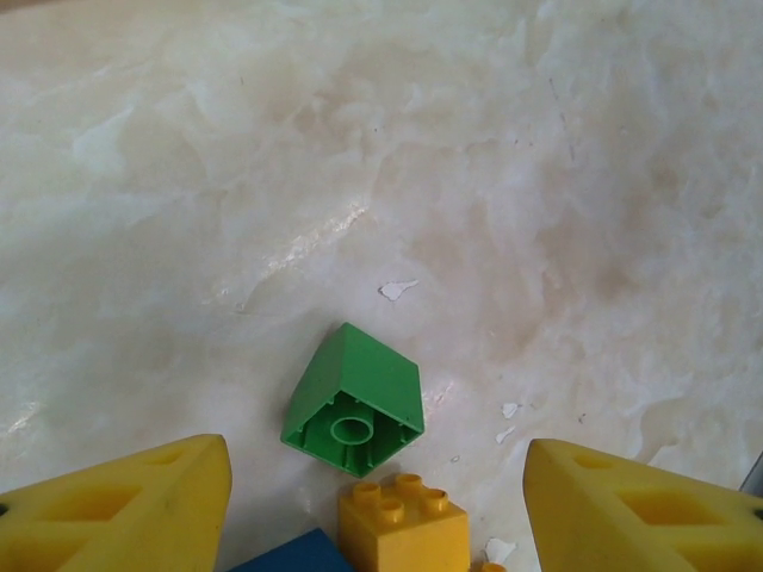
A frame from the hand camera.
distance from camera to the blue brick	14 cm
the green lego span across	4 cm
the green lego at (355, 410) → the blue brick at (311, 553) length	5 cm
